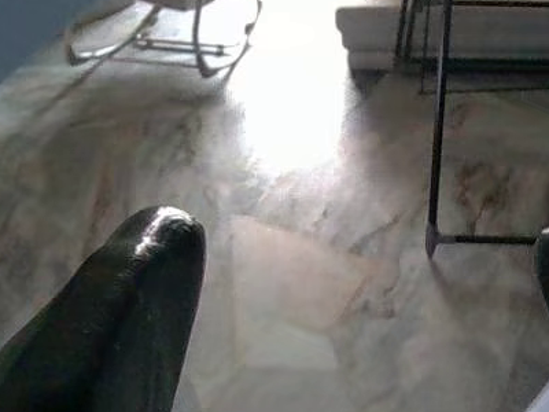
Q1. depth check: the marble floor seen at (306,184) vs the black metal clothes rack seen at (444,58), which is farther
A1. The marble floor

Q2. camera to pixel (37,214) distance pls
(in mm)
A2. 1191 mm

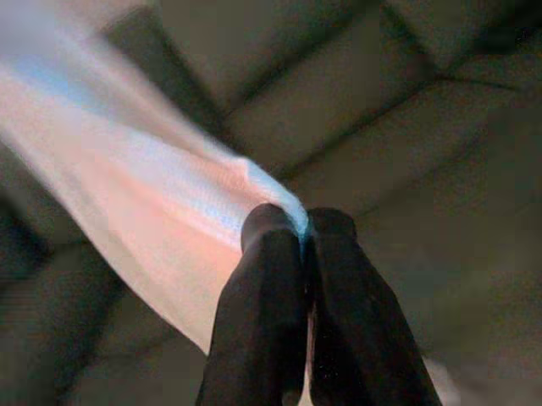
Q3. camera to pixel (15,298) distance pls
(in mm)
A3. 835 mm

